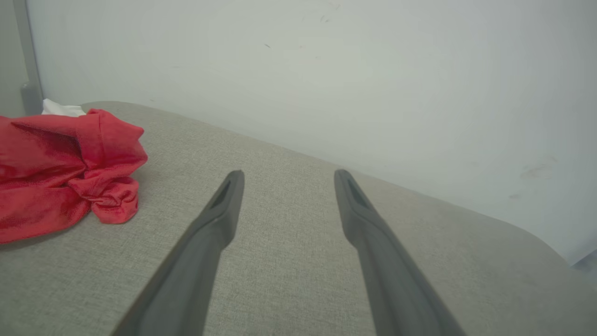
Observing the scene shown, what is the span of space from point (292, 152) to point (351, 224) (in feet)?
1.29

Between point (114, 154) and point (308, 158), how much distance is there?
325 millimetres

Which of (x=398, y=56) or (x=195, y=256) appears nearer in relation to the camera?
(x=195, y=256)

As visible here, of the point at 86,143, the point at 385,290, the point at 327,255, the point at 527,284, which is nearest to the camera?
the point at 385,290

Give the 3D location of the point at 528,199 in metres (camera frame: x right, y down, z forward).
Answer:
(0.744, 0.125, 0.689)

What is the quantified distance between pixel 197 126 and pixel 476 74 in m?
0.65

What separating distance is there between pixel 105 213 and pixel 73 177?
0.147 feet

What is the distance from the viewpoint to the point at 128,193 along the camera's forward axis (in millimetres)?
231

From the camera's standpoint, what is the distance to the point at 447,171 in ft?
2.17

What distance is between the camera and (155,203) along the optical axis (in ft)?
0.83

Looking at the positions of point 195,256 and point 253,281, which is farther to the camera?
point 253,281

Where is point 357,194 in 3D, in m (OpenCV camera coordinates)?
(0.023, 0.013, 0.087)

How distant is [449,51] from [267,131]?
482mm

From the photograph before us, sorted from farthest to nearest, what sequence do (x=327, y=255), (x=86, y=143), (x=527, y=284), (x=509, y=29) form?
(x=509, y=29)
(x=527, y=284)
(x=327, y=255)
(x=86, y=143)

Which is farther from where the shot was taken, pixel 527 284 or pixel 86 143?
pixel 527 284

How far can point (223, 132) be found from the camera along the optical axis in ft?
1.50

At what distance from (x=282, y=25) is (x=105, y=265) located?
0.53 meters

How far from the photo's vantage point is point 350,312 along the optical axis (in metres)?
0.22

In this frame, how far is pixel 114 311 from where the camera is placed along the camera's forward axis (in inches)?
6.56

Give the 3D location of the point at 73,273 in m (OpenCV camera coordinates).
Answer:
(-0.181, 0.092, 0.177)

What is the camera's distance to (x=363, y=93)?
1.871ft

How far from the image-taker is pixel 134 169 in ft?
0.78

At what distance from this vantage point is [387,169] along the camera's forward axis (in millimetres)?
673
